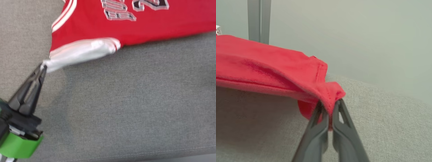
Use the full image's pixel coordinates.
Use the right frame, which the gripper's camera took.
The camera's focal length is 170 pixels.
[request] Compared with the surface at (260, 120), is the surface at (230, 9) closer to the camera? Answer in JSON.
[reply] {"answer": false}
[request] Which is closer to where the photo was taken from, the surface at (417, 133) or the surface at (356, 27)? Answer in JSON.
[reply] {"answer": "surface at (417, 133)"}
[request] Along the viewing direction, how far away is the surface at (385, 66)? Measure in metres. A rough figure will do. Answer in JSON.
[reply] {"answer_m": 0.62}
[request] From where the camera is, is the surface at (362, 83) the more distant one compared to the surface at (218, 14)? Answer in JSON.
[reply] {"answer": false}
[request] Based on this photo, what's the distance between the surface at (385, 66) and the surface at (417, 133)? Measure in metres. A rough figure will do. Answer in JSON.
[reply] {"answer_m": 0.39}
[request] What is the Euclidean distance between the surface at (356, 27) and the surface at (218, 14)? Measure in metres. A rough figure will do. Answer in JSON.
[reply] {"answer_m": 0.48}
